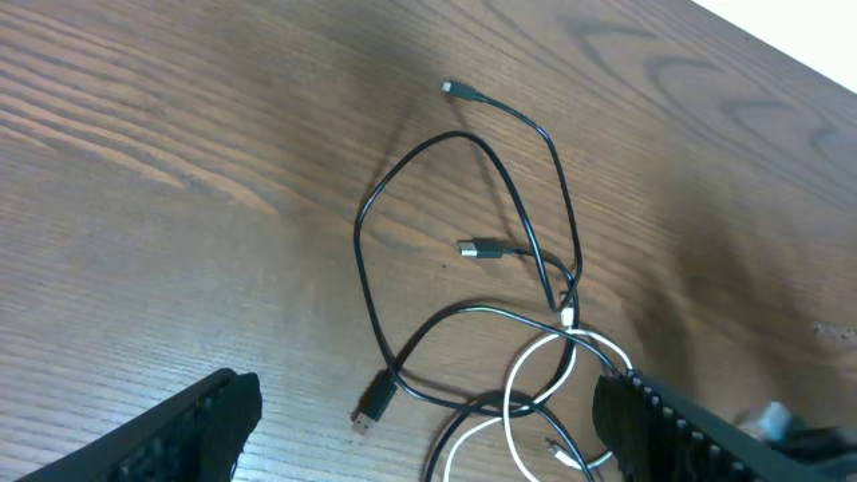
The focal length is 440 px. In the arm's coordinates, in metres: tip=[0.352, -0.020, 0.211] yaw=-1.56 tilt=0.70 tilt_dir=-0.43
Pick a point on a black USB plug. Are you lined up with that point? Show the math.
Black USB plug: pixel (379, 394)
Where the gripper would land, going straight down: (320, 338)
Gap right in the picture ≈ 0.042 m
Gap up in the picture ≈ -0.039 m
Picture right, in the arm's axes = (cos(yaw), sin(yaw)) = (cos(-1.56), sin(-1.56)) = (0.011, -1.000)
Picture up, in the arm's axes = (-sin(yaw), cos(yaw)) = (1.000, 0.011)
Move = gap right * picture right + gap up * picture up = 0.042 * (0.011, -1.000) + (-0.039) * (1.000, 0.011) = (-0.039, -0.042) m
New position = tip + move = (0.352, -0.020) + (-0.039, -0.042) = (0.313, -0.062) m
Distance to move = sqrt((-0.039)^2 + (-0.042)^2) = 0.057 m
Lined up (within 0.02 m)? 0.057 >= 0.02, so no
